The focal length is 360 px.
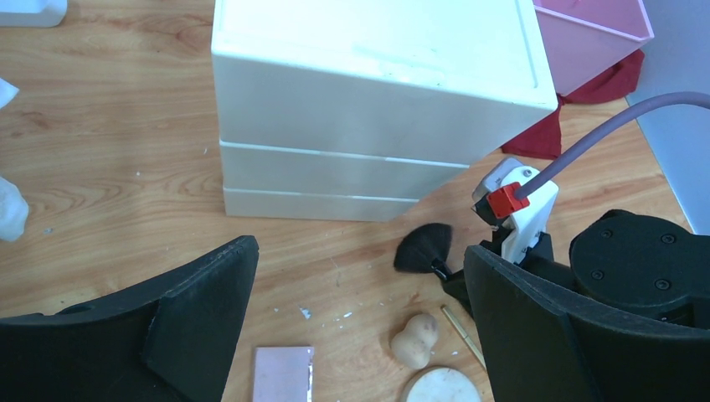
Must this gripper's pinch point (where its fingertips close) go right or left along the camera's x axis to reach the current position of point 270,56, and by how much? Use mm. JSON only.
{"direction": "left", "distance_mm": 36}

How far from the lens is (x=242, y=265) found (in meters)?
0.132

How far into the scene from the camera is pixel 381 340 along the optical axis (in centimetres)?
36.3

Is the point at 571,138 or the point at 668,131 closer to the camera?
the point at 571,138

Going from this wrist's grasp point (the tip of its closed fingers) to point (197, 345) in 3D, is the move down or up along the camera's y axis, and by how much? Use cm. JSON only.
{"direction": "down", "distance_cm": 1.9}

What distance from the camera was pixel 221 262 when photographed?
113 mm

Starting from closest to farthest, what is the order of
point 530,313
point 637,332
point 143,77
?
point 637,332 < point 530,313 < point 143,77

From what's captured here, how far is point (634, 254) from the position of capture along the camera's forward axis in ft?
0.614

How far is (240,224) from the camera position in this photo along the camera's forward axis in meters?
0.354

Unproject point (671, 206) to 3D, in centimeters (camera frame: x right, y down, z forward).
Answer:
(49.2, 0.2, 56.7)

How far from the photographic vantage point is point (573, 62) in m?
0.271

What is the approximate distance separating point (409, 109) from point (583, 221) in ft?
1.419

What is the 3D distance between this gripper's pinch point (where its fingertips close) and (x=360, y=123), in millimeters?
77

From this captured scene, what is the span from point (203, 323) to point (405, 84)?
0.126 m

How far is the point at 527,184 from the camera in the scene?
0.231 meters

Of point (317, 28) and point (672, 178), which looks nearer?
point (317, 28)

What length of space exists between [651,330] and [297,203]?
0.914ft

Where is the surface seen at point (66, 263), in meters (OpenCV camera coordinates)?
(-0.248, 0.049, 0.301)

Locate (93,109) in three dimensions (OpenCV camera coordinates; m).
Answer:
(-0.257, -0.092, 0.344)

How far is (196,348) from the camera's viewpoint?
9.6cm

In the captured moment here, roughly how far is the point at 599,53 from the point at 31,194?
47.3 centimetres

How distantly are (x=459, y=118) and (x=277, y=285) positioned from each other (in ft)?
0.784

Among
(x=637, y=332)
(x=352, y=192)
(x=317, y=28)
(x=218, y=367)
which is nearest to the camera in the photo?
(x=637, y=332)

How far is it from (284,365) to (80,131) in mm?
287

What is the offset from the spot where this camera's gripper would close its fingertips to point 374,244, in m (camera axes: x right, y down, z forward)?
(0.015, 0.025, 0.242)

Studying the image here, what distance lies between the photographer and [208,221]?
0.346 m

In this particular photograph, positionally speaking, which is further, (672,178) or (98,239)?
(672,178)
